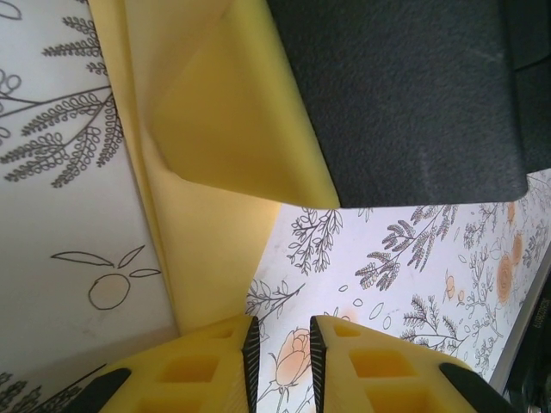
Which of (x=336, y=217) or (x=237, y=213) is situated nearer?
(x=237, y=213)

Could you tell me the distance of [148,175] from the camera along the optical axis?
0.08 meters

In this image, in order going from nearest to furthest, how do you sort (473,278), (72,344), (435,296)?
(72,344) < (435,296) < (473,278)

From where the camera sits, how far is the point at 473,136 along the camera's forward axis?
0.05 meters

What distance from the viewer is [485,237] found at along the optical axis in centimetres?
23.6

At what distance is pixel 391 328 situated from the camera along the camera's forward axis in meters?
0.15

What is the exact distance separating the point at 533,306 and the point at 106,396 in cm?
40.2

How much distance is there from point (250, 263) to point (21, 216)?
0.182 ft

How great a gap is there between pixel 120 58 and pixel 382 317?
0.449 ft

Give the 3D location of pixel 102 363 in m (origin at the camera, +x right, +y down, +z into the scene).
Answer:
(-0.039, 0.034, 0.073)

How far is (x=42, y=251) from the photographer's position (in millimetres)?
66

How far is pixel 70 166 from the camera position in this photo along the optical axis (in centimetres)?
6.9

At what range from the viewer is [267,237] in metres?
0.10

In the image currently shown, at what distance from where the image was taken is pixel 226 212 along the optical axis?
9.1cm

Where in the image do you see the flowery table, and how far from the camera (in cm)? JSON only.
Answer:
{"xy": [60, 216], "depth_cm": 6.8}

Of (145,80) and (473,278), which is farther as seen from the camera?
(473,278)

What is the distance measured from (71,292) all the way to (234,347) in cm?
3.6

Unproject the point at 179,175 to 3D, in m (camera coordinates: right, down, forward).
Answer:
(-0.023, -0.007, 0.078)
